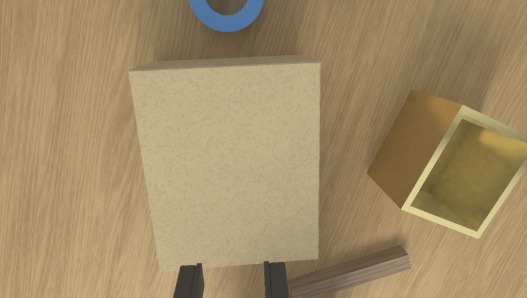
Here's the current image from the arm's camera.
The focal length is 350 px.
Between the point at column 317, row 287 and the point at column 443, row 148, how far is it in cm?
18.0
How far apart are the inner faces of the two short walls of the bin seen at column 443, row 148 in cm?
7.3
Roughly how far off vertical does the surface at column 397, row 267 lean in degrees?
90
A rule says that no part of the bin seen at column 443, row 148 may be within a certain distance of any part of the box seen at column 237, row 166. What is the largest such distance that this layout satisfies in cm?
6.1
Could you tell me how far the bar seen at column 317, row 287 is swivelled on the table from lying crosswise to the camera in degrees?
17
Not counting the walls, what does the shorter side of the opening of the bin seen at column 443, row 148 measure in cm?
6.1
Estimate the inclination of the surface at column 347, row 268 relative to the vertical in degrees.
0
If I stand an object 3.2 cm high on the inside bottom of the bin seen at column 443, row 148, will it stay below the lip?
Yep
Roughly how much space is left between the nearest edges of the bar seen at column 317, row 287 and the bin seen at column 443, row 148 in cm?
5.5
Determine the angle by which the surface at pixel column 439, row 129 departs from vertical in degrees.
0
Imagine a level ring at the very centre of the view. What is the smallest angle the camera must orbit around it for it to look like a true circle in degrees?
19
